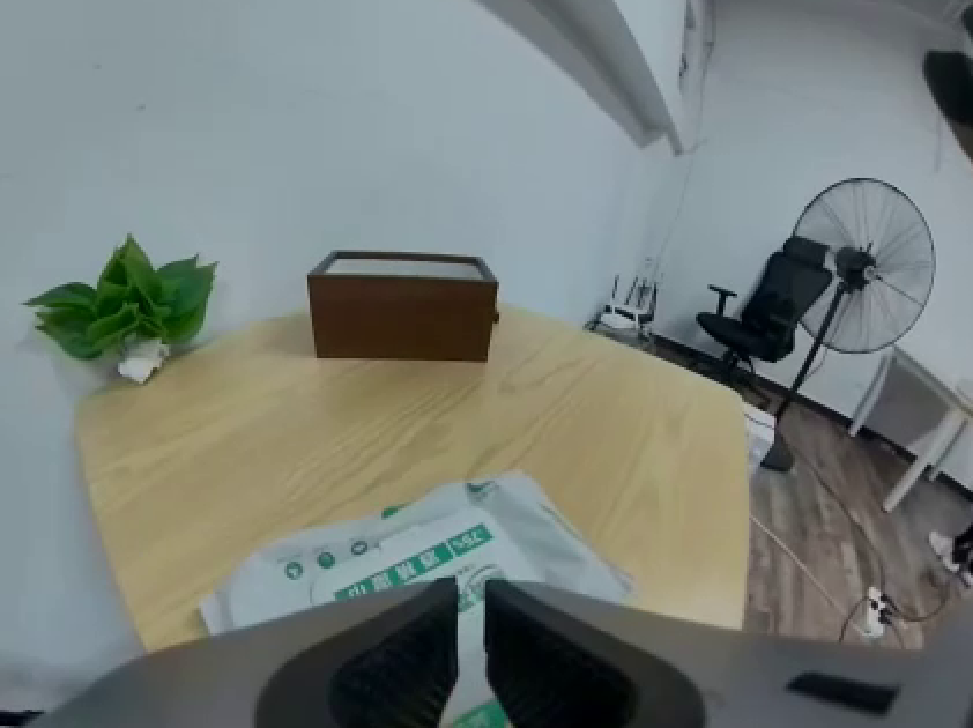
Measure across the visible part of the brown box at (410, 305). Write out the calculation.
True size ≈ 20.2 cm
Edge pixels: (310, 303), (492, 308)
Size in the image = √((492 − 310)² + (308 − 303)²) = 182 px
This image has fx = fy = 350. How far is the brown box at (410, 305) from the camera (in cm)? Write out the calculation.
Depth = focal length × true size ÷ size in the image = 350 × 20.2 ÷ 182 = 38.8 cm
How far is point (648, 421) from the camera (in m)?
0.36
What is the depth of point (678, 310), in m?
2.46
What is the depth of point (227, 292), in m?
0.40
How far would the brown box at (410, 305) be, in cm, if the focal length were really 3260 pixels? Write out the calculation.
Depth = focal length × true size ÷ size in the image = 3260 × 20.2 ÷ 182 = 361.8 cm
